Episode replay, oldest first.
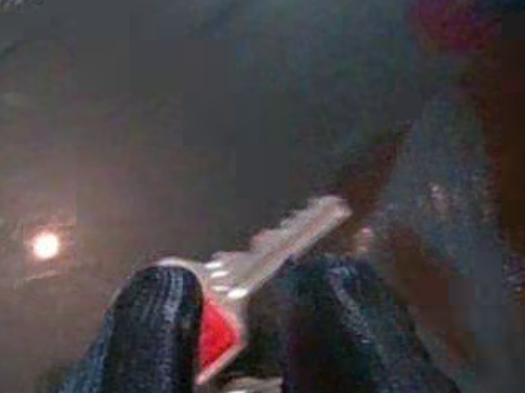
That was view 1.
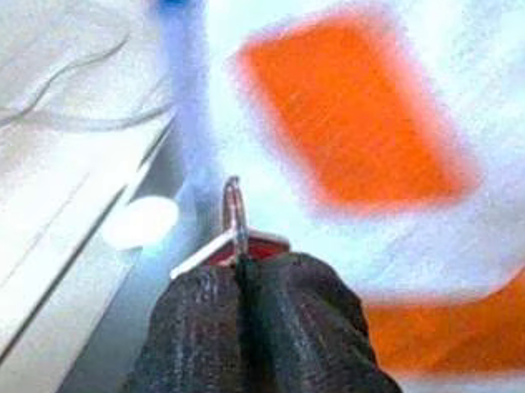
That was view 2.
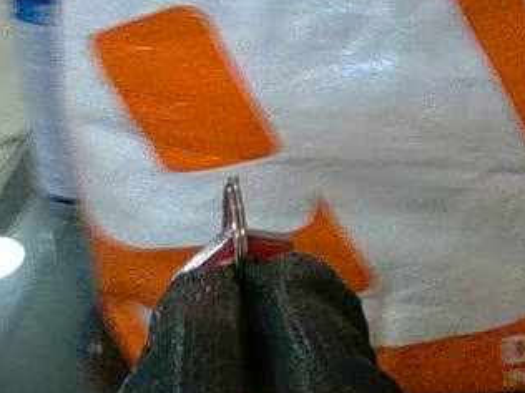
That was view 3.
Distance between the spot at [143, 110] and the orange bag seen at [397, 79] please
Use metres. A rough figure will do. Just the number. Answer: 0.08
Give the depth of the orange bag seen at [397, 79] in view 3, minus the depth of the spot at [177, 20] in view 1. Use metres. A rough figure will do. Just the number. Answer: -0.08
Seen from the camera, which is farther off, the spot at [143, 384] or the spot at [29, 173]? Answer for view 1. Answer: spot at [29, 173]
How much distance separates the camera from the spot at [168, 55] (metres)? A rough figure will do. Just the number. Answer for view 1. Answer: 0.27
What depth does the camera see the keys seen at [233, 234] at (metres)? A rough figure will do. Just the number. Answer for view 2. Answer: 0.11
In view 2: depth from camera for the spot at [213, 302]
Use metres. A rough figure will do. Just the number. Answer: 0.08
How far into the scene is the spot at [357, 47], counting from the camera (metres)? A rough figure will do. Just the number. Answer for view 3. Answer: 0.20
